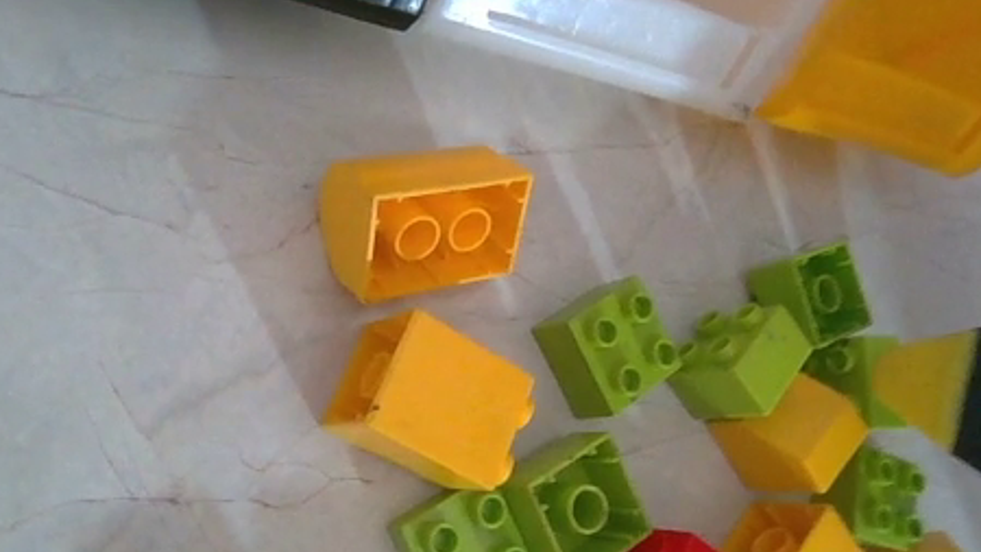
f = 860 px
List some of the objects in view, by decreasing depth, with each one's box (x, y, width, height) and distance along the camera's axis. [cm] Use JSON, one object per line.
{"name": "green toy brick", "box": [748, 242, 124, 105], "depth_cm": 30.0}
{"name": "green toy brick", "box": [813, 445, 114, 107], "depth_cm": 29.4}
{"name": "orange toy brick", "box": [708, 375, 160, 118], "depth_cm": 27.1}
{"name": "green toy brick", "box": [669, 303, 142, 116], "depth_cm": 25.7}
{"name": "green toy brick", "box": [532, 277, 146, 142], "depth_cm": 25.0}
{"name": "orange toy brick", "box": [320, 146, 214, 157], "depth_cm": 21.4}
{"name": "orange toy brick", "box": [323, 310, 211, 181], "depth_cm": 20.5}

